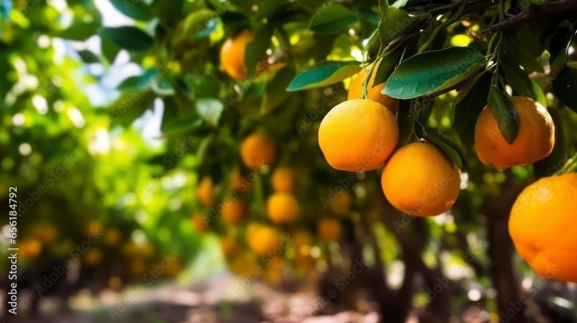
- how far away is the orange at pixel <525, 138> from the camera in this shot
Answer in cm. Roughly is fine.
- Around 48 centimeters
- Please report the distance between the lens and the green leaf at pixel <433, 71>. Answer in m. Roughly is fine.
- Around 0.45 meters
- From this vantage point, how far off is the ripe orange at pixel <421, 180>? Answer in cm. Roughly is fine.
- Around 45 centimeters
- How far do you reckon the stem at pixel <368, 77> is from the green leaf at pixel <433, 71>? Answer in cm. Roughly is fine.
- Around 6 centimeters
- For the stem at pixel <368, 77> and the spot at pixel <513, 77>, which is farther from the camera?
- The spot at pixel <513, 77>
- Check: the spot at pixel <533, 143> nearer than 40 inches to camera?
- Yep
